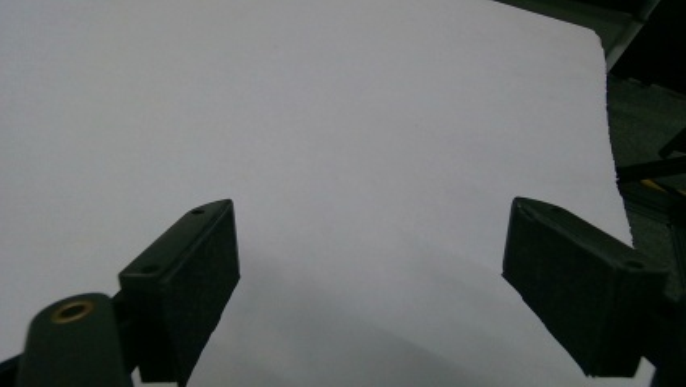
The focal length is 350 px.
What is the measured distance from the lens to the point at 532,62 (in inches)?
12.26

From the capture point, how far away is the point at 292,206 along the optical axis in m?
0.168

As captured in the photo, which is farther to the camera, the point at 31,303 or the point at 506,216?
the point at 506,216

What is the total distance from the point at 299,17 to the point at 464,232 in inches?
9.37

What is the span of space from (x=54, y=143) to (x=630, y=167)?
164.4 centimetres

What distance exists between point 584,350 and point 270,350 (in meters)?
0.094

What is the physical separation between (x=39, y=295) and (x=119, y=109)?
110mm

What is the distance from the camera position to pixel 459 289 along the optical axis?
0.500ft

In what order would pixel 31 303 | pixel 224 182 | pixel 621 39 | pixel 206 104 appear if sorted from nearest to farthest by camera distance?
pixel 31 303
pixel 224 182
pixel 206 104
pixel 621 39

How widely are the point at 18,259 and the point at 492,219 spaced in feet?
0.677

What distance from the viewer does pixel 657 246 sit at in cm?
120.5

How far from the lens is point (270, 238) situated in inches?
6.06

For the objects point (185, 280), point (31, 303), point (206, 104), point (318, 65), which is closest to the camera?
point (185, 280)

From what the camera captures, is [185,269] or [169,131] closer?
[185,269]

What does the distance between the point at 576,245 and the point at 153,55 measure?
0.849ft

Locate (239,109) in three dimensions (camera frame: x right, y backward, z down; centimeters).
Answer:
(-6.2, -21.0, -5.0)

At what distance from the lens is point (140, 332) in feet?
0.210

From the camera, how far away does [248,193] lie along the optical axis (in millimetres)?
169

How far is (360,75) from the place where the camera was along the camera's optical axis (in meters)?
0.256

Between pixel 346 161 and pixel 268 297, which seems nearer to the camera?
pixel 268 297

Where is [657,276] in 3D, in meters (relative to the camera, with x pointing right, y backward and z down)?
(0.056, -0.063, 0.015)

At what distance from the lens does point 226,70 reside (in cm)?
23.5

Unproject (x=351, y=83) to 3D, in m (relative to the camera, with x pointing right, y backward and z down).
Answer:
(0.006, -0.248, -0.078)
